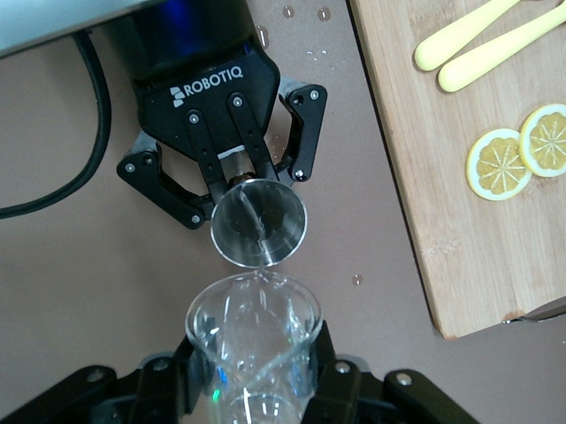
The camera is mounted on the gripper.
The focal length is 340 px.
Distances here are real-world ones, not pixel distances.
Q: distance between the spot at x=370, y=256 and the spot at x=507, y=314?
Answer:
About 13.9 centimetres apart.
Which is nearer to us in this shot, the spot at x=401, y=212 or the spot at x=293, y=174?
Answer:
The spot at x=293, y=174 is nearer.
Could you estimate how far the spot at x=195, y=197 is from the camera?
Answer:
About 19.4 centimetres.
